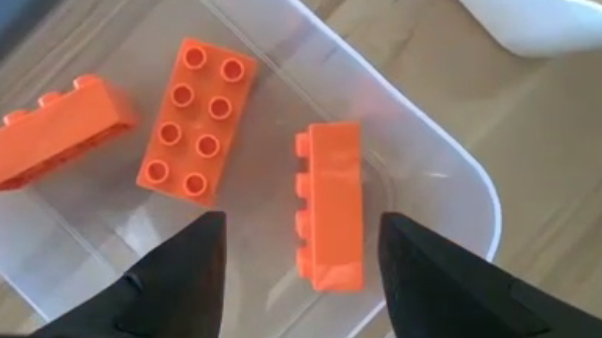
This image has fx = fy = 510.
- 3D distance between the surface at <107, 240> and the surface at <64, 0>: 11.0 cm
- viewer distance to the surface at <521, 52>: 22.4 cm
- the surface at <260, 5> distance from viewpoint: 22.5 cm
- the surface at <27, 307> observed depth: 22.2 cm
- 3D dist the surface at <260, 5> to the surface at <27, 307>: 17.2 cm
- lens-to-surface at <64, 0> distance: 21.9 cm
- depth order the surface at <346, 230> vs the surface at <483, 86> - farther: the surface at <483, 86>
